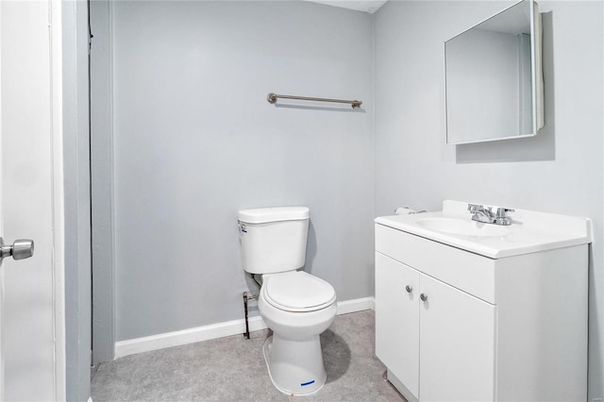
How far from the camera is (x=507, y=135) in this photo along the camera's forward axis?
1.27 m

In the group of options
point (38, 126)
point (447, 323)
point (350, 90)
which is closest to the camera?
point (38, 126)

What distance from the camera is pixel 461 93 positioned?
4.89ft

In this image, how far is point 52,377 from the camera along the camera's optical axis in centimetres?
90

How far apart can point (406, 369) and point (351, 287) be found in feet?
3.12

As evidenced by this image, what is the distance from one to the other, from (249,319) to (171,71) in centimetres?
157

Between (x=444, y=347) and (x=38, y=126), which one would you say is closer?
(x=38, y=126)

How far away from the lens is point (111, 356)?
169cm

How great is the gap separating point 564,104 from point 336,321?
1.69 meters

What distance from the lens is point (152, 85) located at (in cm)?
171

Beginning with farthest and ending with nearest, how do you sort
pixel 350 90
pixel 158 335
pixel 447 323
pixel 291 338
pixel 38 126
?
pixel 350 90
pixel 158 335
pixel 291 338
pixel 447 323
pixel 38 126

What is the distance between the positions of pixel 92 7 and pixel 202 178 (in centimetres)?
102

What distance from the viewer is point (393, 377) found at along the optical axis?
4.80 feet

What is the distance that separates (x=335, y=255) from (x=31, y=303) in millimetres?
1679

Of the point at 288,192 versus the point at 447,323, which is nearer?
the point at 447,323

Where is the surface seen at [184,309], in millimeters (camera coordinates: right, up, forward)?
(-708, -651, 1853)

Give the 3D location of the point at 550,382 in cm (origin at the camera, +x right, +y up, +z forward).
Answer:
(81, -59, 100)

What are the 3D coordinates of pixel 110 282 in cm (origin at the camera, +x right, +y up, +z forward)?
(-104, -44, 167)

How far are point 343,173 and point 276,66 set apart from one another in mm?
820

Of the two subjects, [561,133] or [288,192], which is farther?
[288,192]

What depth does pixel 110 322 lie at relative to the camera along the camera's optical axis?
167 cm

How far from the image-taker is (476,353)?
97 centimetres

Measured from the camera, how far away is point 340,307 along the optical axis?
219 cm
